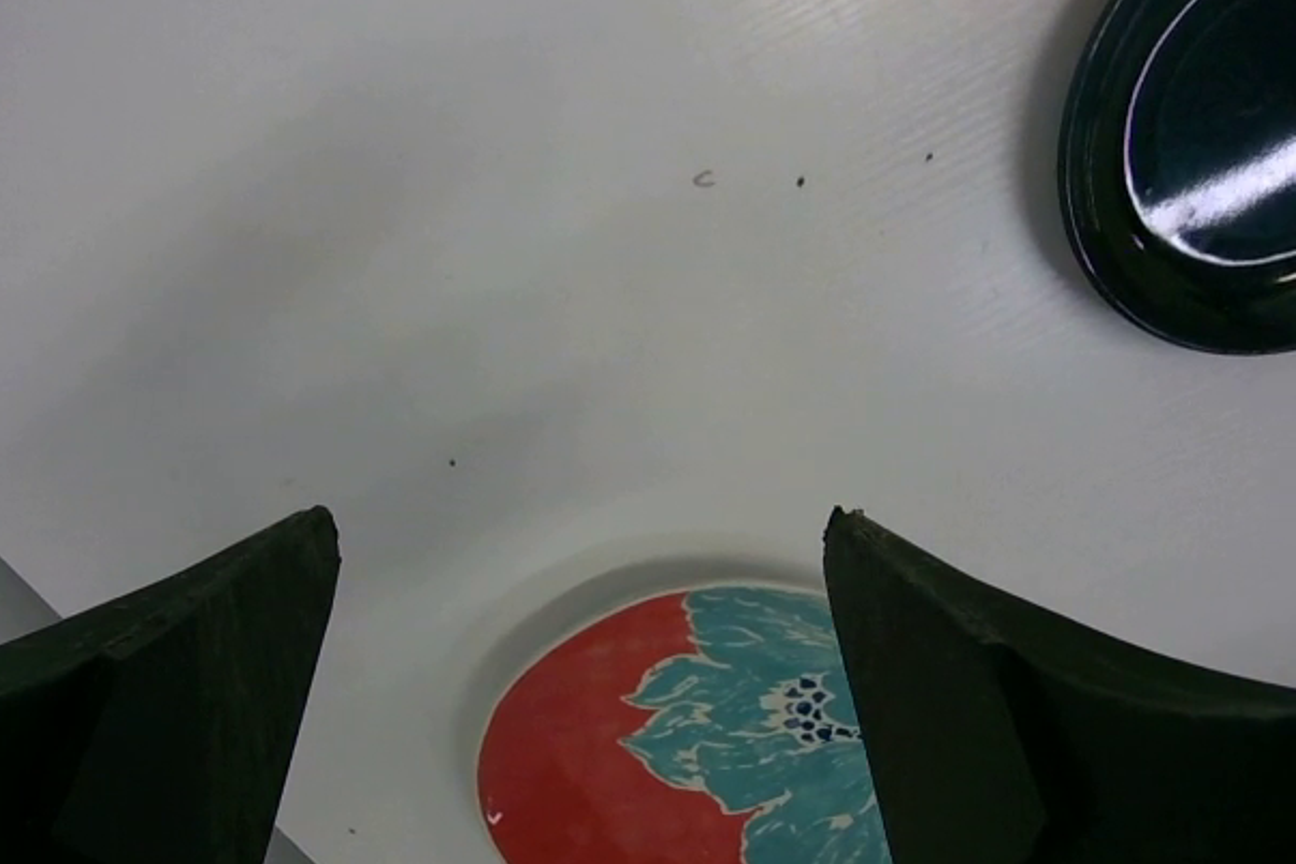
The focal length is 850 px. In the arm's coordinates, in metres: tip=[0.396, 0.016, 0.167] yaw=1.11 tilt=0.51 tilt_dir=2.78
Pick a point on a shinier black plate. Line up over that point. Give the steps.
Shinier black plate: at (1178, 130)
Going straight down, the gripper lands at: (620, 321)
Offset right in the image ≈ 0.175 m
Offset up in the image ≈ 0.062 m
Image right, in the arm's axes = (cos(yaw), sin(yaw)) = (cos(1.11), sin(1.11)) = (0.445, 0.896)
Image up, in the arm's axes = (-sin(yaw), cos(yaw)) = (-0.896, 0.445)
Move = offset right × image right + offset up × image up = 0.175 × (0.445, 0.896) + 0.062 × (-0.896, 0.445) = (0.022, 0.184) m
Target = tip + move = (0.396, 0.016) + (0.022, 0.184) = (0.418, 0.200) m
Length of the move = √(0.022² + 0.184²) = 0.185 m
Lined up already (within 0.02 m)? 0.185 ≥ 0.02, so no
